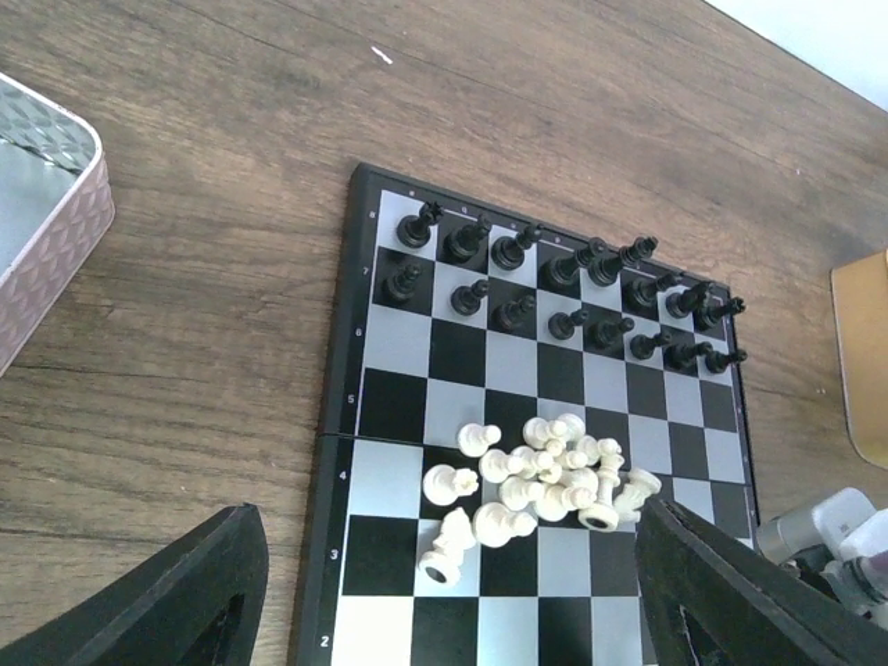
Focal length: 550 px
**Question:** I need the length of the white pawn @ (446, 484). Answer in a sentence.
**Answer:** Taking its longest dimension, the white pawn @ (446, 484) measures about 24 mm.

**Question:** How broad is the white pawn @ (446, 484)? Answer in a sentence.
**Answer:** To fit around the white pawn @ (446, 484), the fingers should spread 16 mm.

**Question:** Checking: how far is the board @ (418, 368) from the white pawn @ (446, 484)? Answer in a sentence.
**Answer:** The Euclidean distance from the board @ (418, 368) to the white pawn @ (446, 484) measures 56 mm.

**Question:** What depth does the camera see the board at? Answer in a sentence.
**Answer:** From the viewpoint of this photo, the board is 262 mm away.

